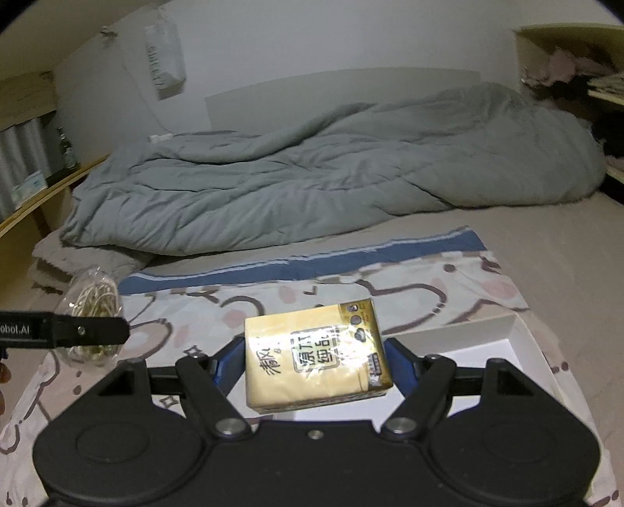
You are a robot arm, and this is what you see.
(1) Could you tell me how far apart the yellow tissue pack seen at [316, 355] and the white open box seen at [503, 332] really are? Round it. Use a full sentence.
Solution: distance from the yellow tissue pack seen at [316, 355] to the white open box seen at [503, 332] is roughly 0.34 meters
(2) I'm curious how wide the yellow tissue pack seen at [316, 355] is. Round it. Use a full sentence.
Solution: Side to side, the width of the yellow tissue pack seen at [316, 355] is about 0.06 meters.
(3) the white open box seen at [503, 332] or the rumpled grey duvet seen at [312, 176] nearer to camera
Use a full sentence.
Solution: Looking at the white open box seen at [503, 332] and the rumpled grey duvet seen at [312, 176], the camera sits closer to the white open box.
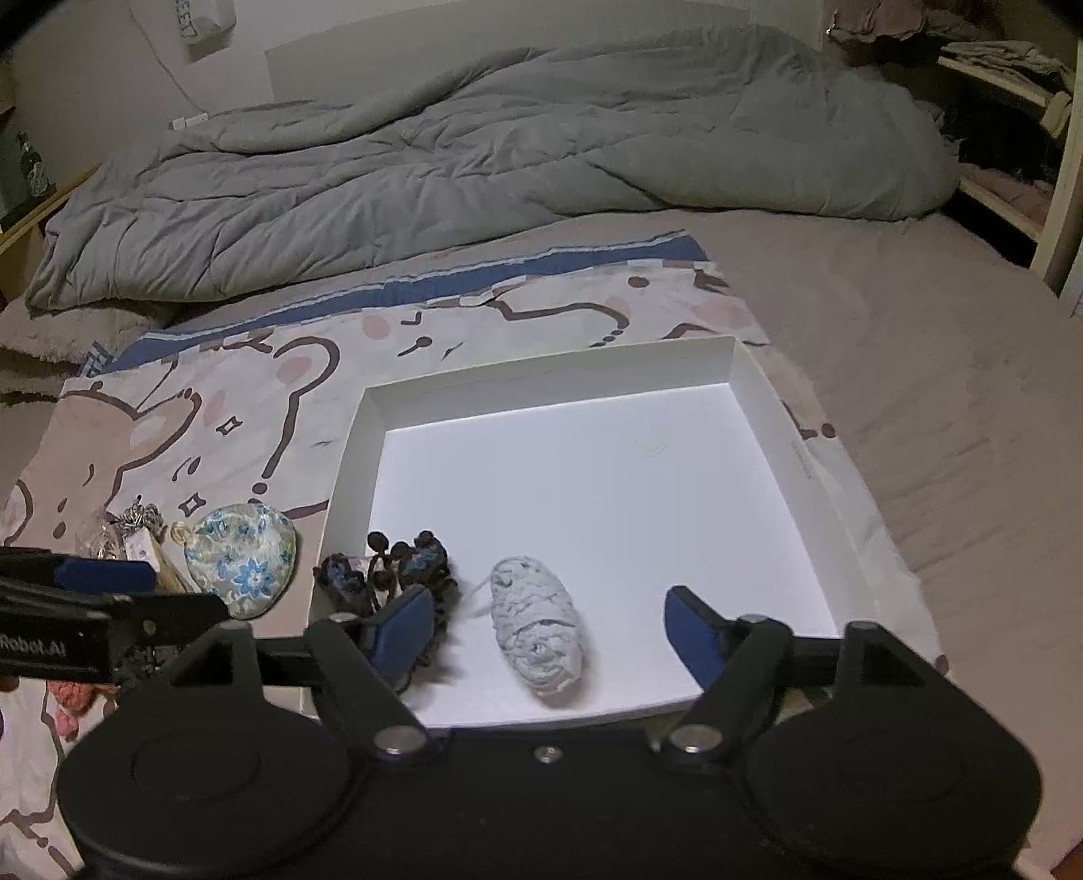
(4) Could you tell me how far apart the white open box seen at [771, 407] and the pale grey yarn roll seen at [537, 623] really are? Round it. Use a full sentence.
Solution: distance from the white open box seen at [771, 407] to the pale grey yarn roll seen at [537, 623] is roughly 0.23 meters
(5) the white open box seen at [771, 407] or the pale grey yarn roll seen at [537, 623] nearer to camera
Use a full sentence.
Solution: Looking at the white open box seen at [771, 407] and the pale grey yarn roll seen at [537, 623], the camera sits closer to the pale grey yarn roll.
